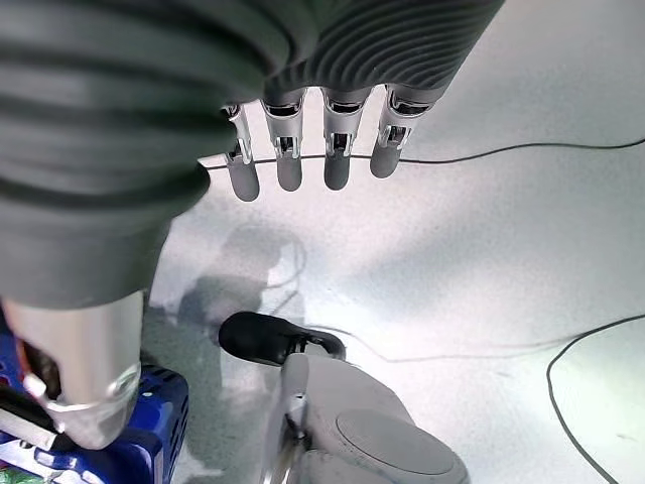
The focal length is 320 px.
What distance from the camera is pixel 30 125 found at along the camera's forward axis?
37mm

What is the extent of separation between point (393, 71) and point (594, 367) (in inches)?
27.73

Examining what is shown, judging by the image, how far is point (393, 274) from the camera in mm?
536

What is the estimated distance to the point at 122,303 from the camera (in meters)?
0.068

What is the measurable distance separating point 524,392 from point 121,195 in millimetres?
669

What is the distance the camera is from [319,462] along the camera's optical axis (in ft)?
0.477

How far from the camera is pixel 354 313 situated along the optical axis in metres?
0.525

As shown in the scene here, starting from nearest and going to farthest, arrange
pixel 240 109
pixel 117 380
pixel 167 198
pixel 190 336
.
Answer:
pixel 167 198
pixel 117 380
pixel 240 109
pixel 190 336

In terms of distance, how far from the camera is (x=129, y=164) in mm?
45

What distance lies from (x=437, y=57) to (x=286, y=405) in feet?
0.636

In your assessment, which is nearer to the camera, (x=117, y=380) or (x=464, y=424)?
(x=117, y=380)

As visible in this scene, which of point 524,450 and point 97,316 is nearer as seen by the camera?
point 97,316

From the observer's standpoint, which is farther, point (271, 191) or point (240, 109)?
point (271, 191)

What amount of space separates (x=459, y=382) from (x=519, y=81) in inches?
21.63

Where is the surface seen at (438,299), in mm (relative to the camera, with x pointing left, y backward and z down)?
(-220, -534, 75)

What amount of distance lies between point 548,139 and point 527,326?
1.103ft

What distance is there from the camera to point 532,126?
578 mm

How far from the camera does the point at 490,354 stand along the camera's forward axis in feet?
1.751

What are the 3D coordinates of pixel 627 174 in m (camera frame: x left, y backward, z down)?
(-0.587, -0.581, -0.146)

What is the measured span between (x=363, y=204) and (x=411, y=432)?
1.328ft

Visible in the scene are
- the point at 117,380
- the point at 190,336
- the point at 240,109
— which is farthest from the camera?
the point at 190,336

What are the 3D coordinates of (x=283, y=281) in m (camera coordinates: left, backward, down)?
(0.039, -0.527, 0.044)

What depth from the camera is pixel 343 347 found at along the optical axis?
1.663ft
